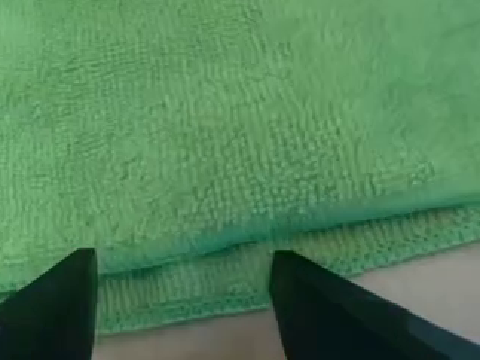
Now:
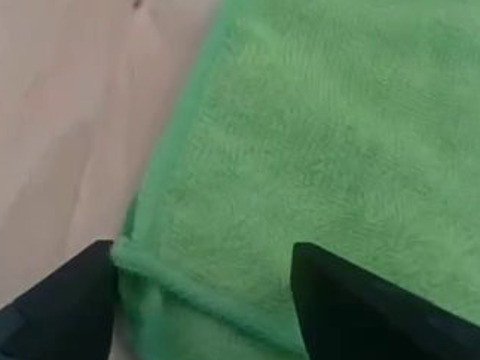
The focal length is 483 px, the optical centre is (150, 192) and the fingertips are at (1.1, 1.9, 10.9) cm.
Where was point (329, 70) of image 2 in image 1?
[20, 14]
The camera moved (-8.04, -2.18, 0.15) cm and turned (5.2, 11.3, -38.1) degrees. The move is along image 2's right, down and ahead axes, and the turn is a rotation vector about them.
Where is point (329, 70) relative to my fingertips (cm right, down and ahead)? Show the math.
In image 1: (20, 14)
Lens distortion: small
With the camera's turn undone = (20, 14) rotated by (-5.2, -11.3, 38.1) degrees = (55, -20)
Disparity in x = 55 - 329 = -274 px
Pixels from centre = 55 - 150 = -95 px
Depth = (focal length * move right - pixels from centre * move ahead) / disparity = (483 * (-8.04) - (-95) * 0.15) / (-274) = (-3883.32 - (-14.25)) / (-274) = -3869.07 / (-274) = 14.1 cm
Right of the camera = (x - centre x) * depth / focal length = (329 - 150) * 14.1 / 483 = 5.2 cm
Down from the camera = (y - centre y) * depth / focal length = (70 - 192) * 14.1 / 483 = -3.6 cm
From the fingertips = (right, down, depth) - fingertips = (5.2, -3.6, 14.1) - (1.1, 1.9, 10.9) = (4.1, -5.5, 3.2) cm
Between the fingers? no
